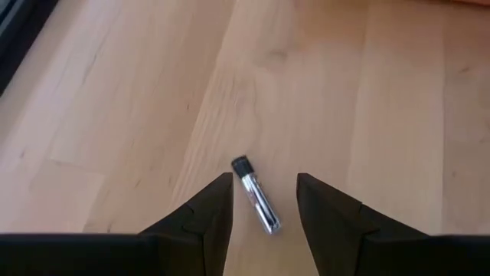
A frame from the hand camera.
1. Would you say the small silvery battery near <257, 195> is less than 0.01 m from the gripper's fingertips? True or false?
False
